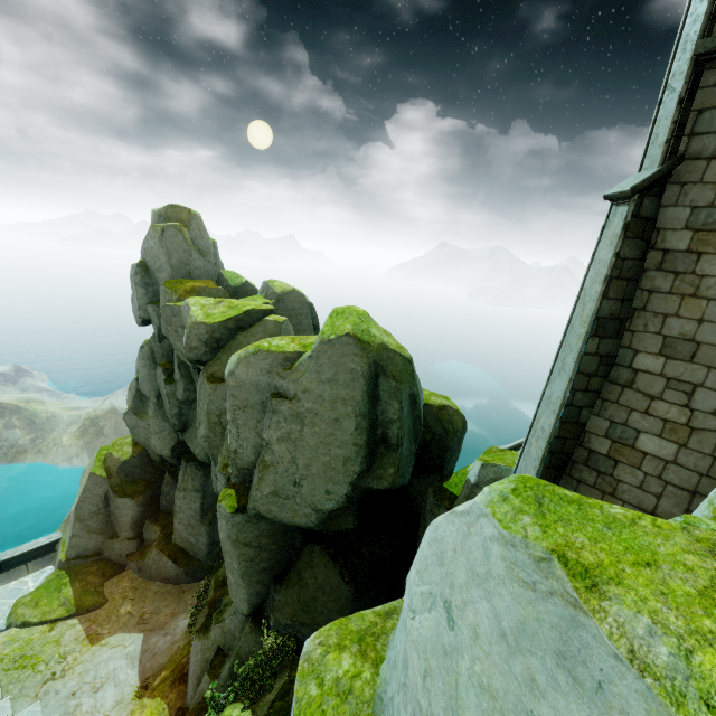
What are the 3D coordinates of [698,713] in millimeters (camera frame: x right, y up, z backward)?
(1783, -1859, -1874)

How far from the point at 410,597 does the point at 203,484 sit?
19.1 m

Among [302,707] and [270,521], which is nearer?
[302,707]

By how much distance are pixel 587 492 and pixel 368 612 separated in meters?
4.94

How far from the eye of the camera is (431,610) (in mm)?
3674

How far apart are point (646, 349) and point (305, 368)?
6.89m

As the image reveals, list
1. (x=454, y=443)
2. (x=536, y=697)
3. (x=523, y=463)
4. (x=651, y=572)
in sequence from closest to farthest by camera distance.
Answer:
1. (x=536, y=697)
2. (x=651, y=572)
3. (x=523, y=463)
4. (x=454, y=443)

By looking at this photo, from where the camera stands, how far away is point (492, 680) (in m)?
2.70

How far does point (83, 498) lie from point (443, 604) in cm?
2426

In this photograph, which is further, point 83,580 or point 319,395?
point 83,580

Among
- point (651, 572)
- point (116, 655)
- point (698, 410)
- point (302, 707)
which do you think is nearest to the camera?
point (651, 572)

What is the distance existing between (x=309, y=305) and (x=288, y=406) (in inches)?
373

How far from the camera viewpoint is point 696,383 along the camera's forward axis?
6.14 m

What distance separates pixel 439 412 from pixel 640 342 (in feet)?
21.8

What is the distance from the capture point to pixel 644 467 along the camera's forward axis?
6633mm

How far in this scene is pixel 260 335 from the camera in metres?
13.1

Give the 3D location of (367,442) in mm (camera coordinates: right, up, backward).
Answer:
(231, -2048, -8680)

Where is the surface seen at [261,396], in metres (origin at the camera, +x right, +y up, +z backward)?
(-2.53, -1.01, -9.36)

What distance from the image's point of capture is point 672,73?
592 cm

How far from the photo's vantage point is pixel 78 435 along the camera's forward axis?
48.8m

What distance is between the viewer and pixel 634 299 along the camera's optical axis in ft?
21.6

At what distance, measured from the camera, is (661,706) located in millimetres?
1944

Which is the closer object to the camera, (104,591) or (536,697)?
(536,697)
